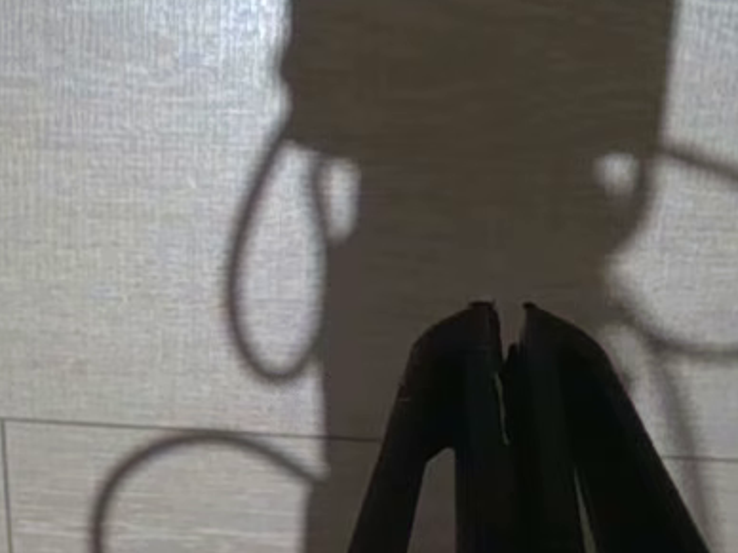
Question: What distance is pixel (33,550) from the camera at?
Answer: 48.7 cm

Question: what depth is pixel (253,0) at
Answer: 42.5 cm

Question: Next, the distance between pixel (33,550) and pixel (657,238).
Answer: 27.0 cm

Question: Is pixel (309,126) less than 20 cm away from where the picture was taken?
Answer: nope

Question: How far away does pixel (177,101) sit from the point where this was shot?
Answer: 43.6 cm

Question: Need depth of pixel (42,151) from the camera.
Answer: 44.2 cm

